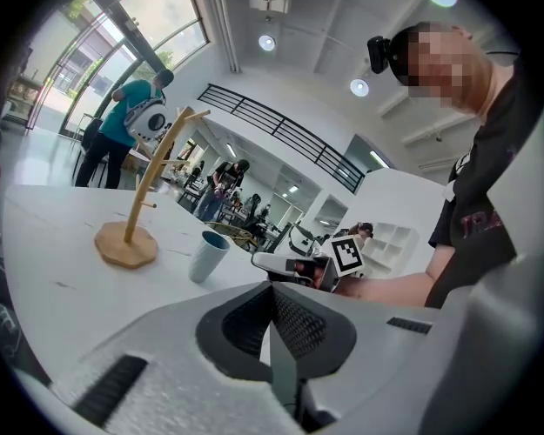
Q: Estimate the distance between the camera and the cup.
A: 28 centimetres.
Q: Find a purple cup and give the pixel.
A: Purple cup not found.
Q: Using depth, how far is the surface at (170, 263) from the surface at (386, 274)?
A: 223 centimetres.
